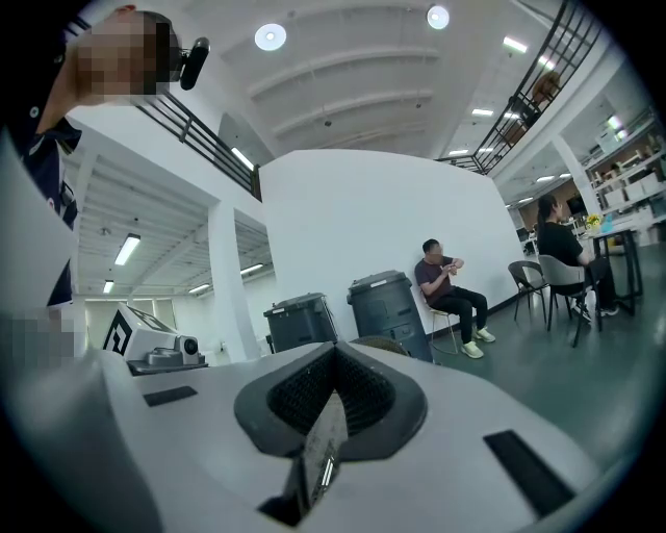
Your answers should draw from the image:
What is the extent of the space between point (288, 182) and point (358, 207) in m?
1.278

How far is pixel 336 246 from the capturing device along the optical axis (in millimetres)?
2150

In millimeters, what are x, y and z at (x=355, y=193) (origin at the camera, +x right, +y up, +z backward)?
(310, 1068, -2179)

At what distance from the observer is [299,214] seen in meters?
2.309

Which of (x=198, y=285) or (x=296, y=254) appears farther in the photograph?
(x=198, y=285)

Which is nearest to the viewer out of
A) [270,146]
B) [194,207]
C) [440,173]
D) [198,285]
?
[194,207]

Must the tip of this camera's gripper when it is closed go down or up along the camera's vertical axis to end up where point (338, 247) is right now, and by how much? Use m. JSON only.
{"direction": "up", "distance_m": 0.306}

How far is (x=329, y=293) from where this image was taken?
2.102m

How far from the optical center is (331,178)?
2.272 metres

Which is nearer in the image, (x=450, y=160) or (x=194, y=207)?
(x=194, y=207)

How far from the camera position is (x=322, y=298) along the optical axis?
1605 mm

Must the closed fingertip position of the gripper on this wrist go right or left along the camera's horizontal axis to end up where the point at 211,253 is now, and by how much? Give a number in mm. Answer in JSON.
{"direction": "left", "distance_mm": 1311}

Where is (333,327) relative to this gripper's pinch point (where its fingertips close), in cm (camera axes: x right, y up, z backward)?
(-0.1, -60.6, -149.9)

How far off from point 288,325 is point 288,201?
1.915m

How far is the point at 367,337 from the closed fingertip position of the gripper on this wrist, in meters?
1.000

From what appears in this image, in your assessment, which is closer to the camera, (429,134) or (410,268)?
(410,268)

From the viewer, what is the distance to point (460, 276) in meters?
1.799

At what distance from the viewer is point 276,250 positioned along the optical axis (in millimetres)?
2336

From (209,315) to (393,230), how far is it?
22.757 ft

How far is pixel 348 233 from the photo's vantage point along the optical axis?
7.016 feet

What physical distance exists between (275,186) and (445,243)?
2826mm

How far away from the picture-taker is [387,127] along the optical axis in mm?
4529

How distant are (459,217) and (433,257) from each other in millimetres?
912

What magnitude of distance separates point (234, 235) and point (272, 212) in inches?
37.77

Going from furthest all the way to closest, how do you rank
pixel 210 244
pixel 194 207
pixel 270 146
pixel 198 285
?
pixel 198 285, pixel 270 146, pixel 194 207, pixel 210 244

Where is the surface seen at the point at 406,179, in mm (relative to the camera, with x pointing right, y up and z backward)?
(1084, 1296, -2070)

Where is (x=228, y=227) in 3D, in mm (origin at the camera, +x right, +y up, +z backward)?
(-1195, 431, -1553)
